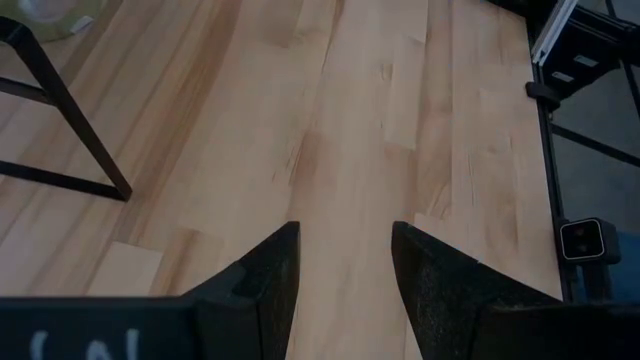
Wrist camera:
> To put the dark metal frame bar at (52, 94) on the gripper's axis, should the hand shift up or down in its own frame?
up
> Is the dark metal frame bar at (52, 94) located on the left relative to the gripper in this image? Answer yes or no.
yes
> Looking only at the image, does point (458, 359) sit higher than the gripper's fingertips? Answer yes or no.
no
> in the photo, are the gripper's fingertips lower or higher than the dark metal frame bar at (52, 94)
lower
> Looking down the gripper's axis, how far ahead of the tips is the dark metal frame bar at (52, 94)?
6.6 cm
